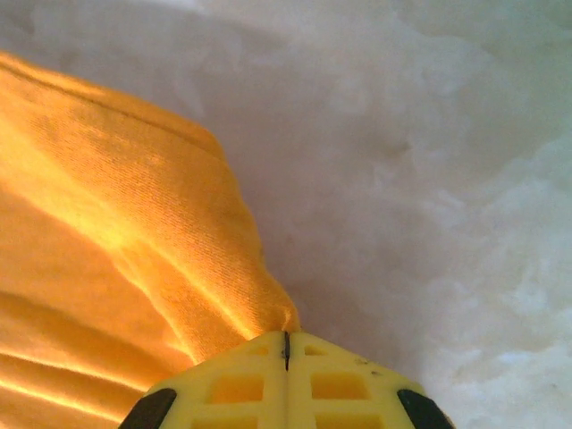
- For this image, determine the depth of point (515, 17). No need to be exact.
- ~14 cm
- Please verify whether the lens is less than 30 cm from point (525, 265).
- Yep
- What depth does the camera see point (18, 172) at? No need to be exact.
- ~14 cm
